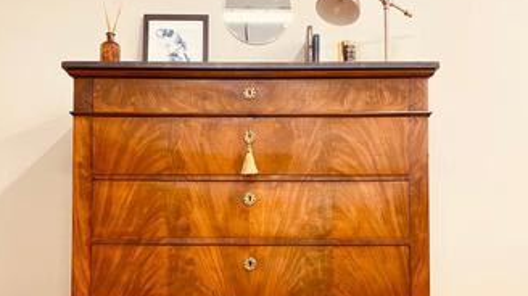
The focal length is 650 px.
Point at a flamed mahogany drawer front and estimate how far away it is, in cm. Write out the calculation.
Pixel: (250, 209)
Edge pixels: (95, 209), (408, 209)
Apparent size = 408 - 95 = 313 px
Actual size ≈ 99.1 cm
Depth = focal length × actual size / apparent size = 650 × 99.1 / 313 = 205.8 cm
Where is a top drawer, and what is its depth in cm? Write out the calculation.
Pixel: (248, 95)
Edge pixels: (94, 95), (409, 95)
Apparent size = 409 - 94 = 315 px
Actual size ≈ 100.7 cm
Depth = focal length × actual size / apparent size = 650 × 100.7 / 315 = 207.8 cm
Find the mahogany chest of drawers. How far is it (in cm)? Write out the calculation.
Pixel: (250, 205)
Edge pixels: (73, 198), (427, 208)
Apparent size = √((427 - 73)² + (208 - 198)²) = 354 px
Actual size ≈ 112.1 cm
Depth = focal length × actual size / apparent size = 650 × 112.1 / 354 = 205.8 cm
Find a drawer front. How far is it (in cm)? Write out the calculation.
Pixel: (250, 274)
Edge pixels: (92, 274), (408, 277)
Apparent size = √((408 - 92)² + (277 - 274)²) = 316 px
Actual size ≈ 99.3 cm
Depth = focal length × actual size / apparent size = 650 × 99.3 / 316 = 204.3 cm
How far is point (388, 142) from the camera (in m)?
2.05
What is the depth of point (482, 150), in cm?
257.1
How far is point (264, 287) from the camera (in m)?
2.04
